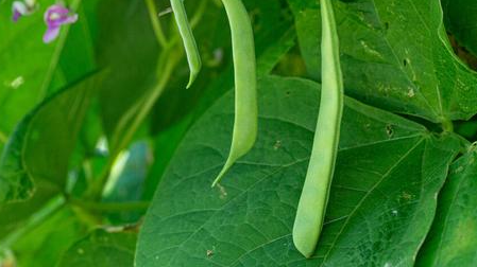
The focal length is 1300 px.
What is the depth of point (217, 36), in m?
0.71
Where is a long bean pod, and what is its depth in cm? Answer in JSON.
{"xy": [322, 136], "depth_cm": 48.4}
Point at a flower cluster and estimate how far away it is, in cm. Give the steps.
Pixel: (50, 15)
Edges: (12, 3), (73, 22)
Apparent span = √((73 - 12)² + (22 - 3)²) = 64 px
Physical span ≈ 3.2 cm
Distance = focal length × physical span / apparent span = 1300 × 3.2 / 64 = 65.0 cm
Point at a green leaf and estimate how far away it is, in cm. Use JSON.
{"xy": [391, 21], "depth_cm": 52.0}
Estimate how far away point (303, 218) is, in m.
0.49
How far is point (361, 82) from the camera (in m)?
0.54
